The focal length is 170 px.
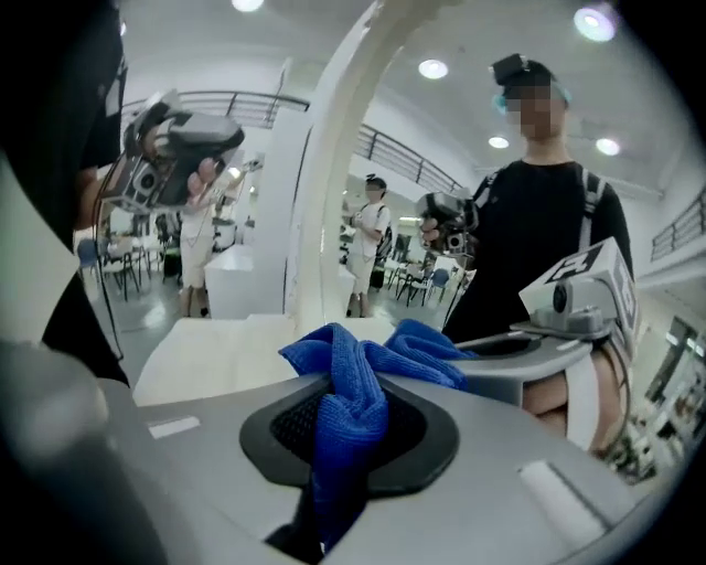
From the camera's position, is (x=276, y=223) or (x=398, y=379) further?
(x=276, y=223)

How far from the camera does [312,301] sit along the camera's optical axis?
0.291 m

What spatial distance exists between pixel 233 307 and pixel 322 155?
133.7 centimetres

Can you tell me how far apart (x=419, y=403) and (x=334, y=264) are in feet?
0.831

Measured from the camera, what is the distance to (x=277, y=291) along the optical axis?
124.5 centimetres

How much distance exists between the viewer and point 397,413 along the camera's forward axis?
6.7 cm

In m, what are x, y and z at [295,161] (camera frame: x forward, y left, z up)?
(0.949, 0.388, 0.851)

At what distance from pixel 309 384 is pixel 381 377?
0.133 ft

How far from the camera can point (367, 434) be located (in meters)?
0.061

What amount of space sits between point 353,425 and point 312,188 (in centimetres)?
32.7

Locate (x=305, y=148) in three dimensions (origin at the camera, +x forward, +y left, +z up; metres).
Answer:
(0.929, 0.323, 0.946)

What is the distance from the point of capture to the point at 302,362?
101 mm

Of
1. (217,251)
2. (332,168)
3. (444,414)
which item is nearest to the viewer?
(444,414)

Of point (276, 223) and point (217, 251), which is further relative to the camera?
point (217, 251)

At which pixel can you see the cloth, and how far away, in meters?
(353, 385), 0.080 meters

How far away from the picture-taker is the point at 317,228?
0.920 ft

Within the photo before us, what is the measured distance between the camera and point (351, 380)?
0.083 metres

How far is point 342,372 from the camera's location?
0.286 ft
